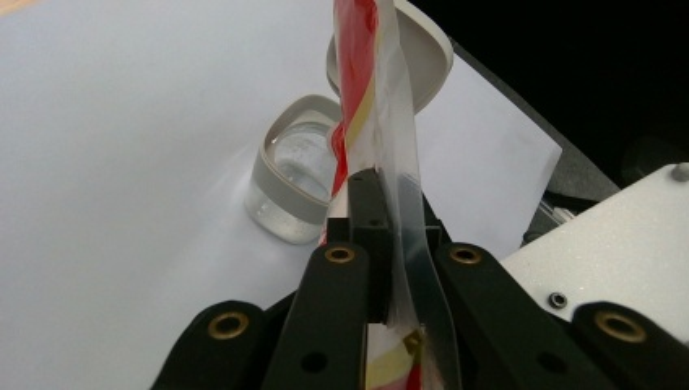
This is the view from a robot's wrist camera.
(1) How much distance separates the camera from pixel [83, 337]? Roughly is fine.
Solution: Close to 24 centimeters.
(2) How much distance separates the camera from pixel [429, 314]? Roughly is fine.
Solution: Close to 7 centimeters.
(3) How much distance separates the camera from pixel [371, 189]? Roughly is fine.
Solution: Close to 10 centimeters.
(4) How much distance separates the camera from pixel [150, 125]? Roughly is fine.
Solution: Close to 30 centimeters.
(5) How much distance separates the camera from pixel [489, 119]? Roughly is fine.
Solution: Close to 44 centimeters.
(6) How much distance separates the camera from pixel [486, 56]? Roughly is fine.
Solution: Close to 118 centimeters.
